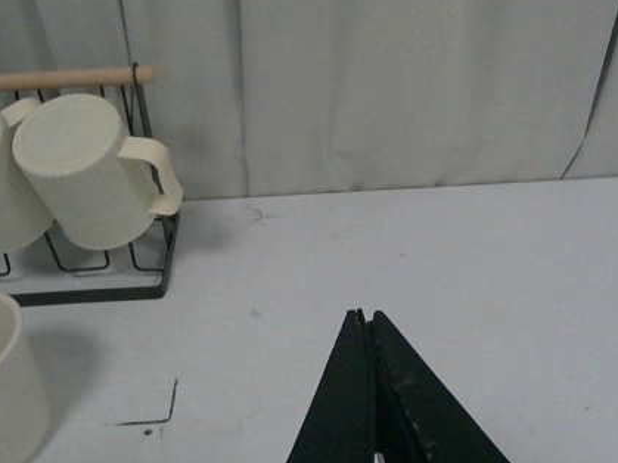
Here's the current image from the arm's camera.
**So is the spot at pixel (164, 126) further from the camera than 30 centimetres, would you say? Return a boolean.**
true

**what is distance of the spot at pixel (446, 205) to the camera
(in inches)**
23.6 inches

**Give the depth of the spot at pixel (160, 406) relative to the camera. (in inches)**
15.9 inches

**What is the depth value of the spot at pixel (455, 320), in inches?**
18.4 inches

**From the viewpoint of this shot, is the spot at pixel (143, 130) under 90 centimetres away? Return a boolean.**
true

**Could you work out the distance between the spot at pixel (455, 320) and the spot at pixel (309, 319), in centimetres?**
11.4 centimetres

